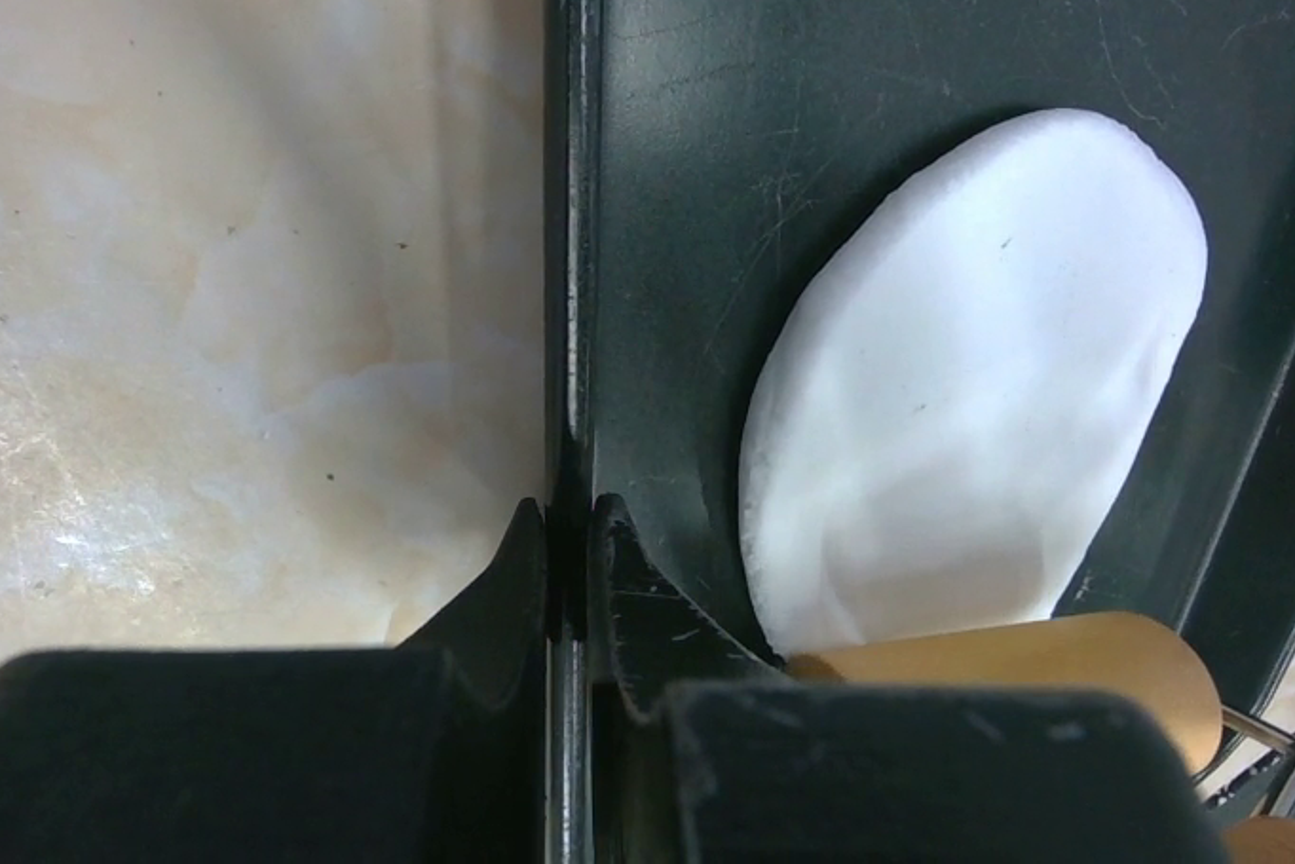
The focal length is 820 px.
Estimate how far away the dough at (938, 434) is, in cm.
16.8
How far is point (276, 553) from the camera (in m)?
0.140
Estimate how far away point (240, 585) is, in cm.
13.9
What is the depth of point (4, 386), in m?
0.114
